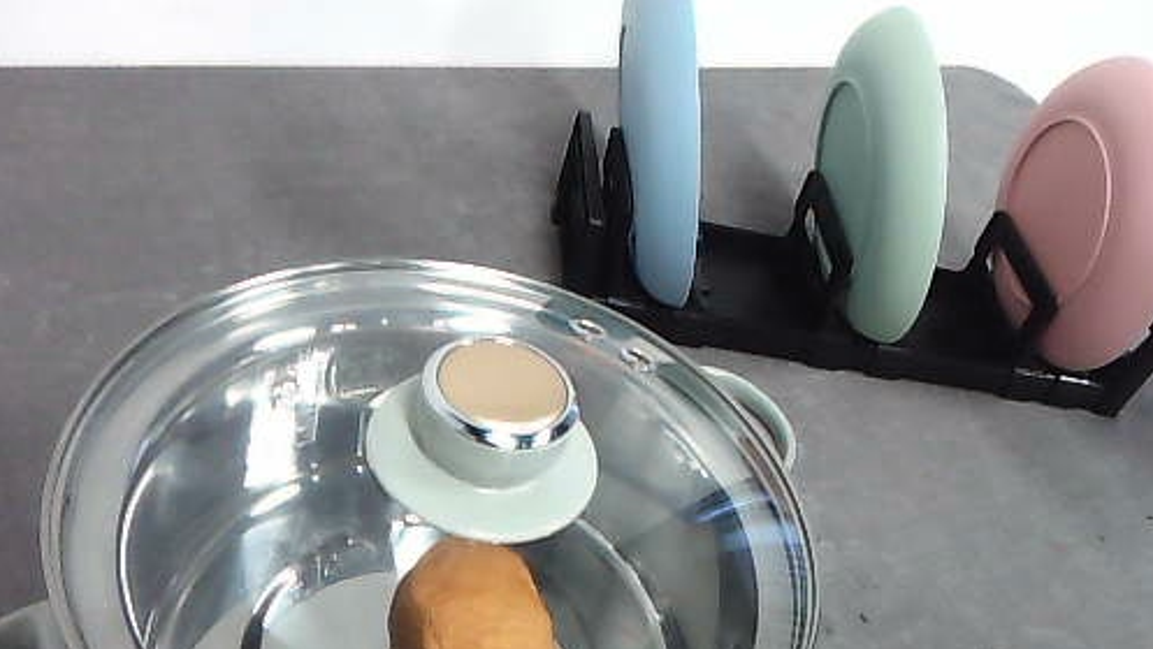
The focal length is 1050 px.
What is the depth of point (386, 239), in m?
0.661
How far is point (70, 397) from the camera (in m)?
0.507
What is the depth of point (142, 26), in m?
0.697
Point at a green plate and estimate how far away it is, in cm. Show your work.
Position in the image: (882, 133)
Edges: (882, 12), (882, 341)
Size in pixels = 341 - 12 = 329 px
Actual size ~ 19.5 cm
Distance = focal length * actual size / size in pixels = 1050 * 19.5 / 329 = 62.2 cm
